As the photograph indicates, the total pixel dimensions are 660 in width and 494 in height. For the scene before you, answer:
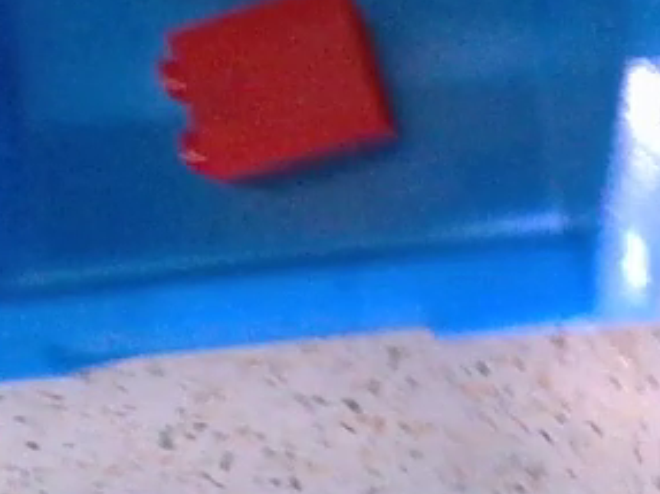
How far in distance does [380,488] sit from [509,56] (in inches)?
4.29

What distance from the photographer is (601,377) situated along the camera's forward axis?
8.26 inches

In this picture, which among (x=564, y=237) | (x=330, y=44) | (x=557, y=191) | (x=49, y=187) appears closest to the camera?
(x=564, y=237)

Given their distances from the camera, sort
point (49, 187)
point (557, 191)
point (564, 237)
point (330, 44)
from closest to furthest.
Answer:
point (564, 237), point (330, 44), point (557, 191), point (49, 187)

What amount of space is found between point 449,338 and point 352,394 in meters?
0.027

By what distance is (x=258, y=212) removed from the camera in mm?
220

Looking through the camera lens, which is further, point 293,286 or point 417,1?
point 417,1

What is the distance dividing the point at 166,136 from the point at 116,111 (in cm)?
1.4

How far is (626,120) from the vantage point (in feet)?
0.355

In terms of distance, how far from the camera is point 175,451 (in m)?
0.229

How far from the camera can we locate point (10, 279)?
219 millimetres

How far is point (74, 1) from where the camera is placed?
227mm

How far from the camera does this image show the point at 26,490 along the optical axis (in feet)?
0.777

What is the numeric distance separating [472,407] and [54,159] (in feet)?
0.387

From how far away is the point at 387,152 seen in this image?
0.705 feet

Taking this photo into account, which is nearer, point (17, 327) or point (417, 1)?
point (17, 327)

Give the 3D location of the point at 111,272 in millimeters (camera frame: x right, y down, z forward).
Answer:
(-52, 6, 226)

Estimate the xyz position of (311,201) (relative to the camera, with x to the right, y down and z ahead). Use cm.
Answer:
(-0.4, -1.1, 21.8)

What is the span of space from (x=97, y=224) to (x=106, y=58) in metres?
0.040

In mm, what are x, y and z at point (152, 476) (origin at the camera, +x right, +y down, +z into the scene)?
(-44, 58, 231)

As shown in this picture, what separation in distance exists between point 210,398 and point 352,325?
0.074 m

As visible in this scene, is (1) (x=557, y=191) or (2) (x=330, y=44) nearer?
(2) (x=330, y=44)

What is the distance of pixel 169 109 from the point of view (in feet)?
0.733
